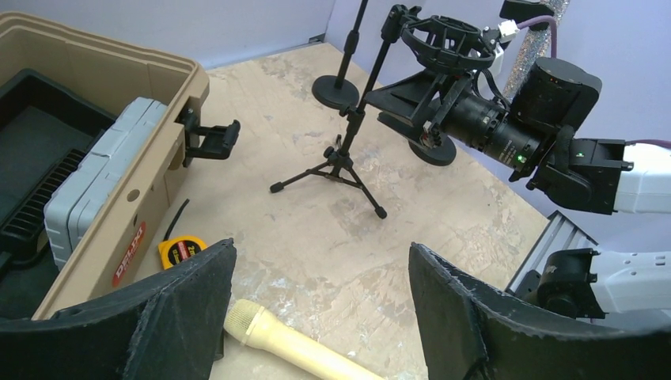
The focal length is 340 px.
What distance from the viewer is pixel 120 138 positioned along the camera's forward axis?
1.184 feet

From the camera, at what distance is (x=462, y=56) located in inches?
13.04

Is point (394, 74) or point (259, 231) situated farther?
point (394, 74)

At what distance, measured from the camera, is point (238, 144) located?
23.82 inches

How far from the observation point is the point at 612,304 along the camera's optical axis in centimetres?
40.6

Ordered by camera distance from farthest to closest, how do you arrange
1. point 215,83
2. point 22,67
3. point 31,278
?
1. point 215,83
2. point 22,67
3. point 31,278

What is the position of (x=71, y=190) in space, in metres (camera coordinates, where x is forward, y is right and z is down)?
(0.304, -0.244, -0.002)

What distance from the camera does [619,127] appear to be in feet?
1.924

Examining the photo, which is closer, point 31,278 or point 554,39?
point 31,278

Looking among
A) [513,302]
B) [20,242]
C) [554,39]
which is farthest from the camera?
[554,39]

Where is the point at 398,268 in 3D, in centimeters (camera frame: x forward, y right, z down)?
(53.8, 9.1, 12.0)

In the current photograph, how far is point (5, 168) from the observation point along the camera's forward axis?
0.386 metres

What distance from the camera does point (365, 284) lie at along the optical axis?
505 mm

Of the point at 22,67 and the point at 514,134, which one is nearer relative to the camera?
the point at 514,134

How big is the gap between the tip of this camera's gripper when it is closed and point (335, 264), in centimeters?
37.2

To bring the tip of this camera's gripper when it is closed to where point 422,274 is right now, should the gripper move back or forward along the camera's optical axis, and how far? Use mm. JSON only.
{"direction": "back", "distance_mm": 25}

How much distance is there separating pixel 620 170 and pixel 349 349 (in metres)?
0.361

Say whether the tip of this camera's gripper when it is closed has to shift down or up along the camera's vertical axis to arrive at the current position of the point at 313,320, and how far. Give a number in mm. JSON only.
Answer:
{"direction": "down", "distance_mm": 145}

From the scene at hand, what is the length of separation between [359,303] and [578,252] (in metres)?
0.306

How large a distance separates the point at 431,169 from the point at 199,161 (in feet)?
1.473

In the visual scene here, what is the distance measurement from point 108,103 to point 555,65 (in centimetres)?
54.7

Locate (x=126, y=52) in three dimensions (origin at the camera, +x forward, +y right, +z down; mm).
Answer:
(421, -268, -176)

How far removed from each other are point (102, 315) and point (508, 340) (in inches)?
3.16

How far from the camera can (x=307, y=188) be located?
0.586 metres

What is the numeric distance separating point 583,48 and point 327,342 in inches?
25.03

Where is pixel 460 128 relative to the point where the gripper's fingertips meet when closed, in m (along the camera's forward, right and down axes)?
(0.219, 0.138, -0.094)

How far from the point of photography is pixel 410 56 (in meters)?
0.807
